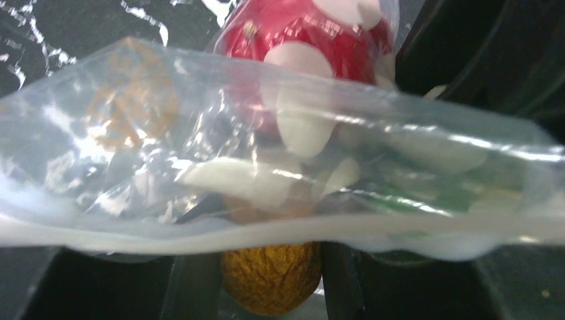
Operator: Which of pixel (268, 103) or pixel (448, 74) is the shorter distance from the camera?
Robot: pixel (268, 103)
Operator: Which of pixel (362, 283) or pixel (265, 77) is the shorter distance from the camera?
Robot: pixel (362, 283)
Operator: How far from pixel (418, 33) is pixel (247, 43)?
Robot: 63 mm
